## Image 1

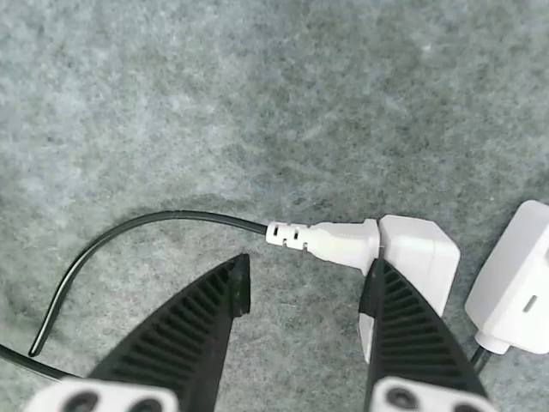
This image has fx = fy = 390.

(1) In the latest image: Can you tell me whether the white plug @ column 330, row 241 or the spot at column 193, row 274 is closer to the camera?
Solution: The white plug @ column 330, row 241 is closest.
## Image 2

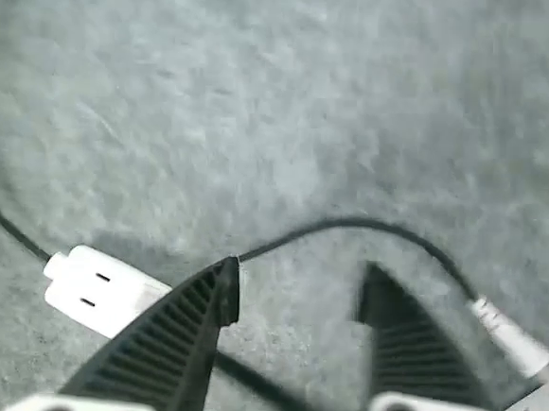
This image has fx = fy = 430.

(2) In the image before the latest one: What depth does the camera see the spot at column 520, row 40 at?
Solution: Somewhere near 124 mm.
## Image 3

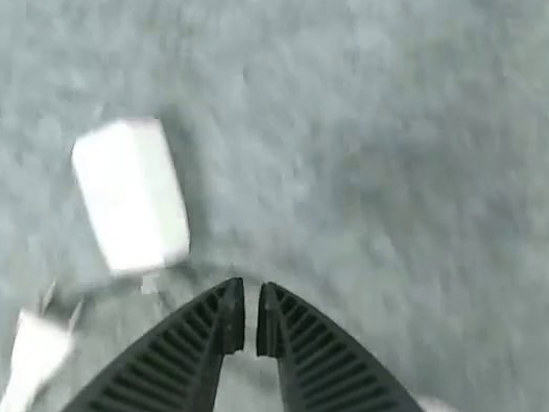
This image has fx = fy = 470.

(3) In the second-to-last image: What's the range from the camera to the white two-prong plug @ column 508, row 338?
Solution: Depth: 212 mm.
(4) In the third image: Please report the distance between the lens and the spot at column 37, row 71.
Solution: Its depth is about 192 mm.
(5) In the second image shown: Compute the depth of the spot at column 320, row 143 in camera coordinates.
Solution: The camera is 196 mm from the spot at column 320, row 143.
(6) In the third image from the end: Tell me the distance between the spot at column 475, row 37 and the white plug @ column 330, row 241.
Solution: I'd say 80 mm.
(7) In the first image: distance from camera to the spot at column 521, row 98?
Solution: I'd say 130 mm.
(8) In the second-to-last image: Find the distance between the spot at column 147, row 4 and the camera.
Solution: Close to 185 mm.
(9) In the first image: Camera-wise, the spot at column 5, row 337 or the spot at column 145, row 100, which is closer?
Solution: The closer one is the spot at column 145, row 100.
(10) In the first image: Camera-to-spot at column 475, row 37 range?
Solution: Looks like 124 mm.
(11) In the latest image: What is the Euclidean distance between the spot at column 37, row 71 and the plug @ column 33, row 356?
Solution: Around 114 mm.
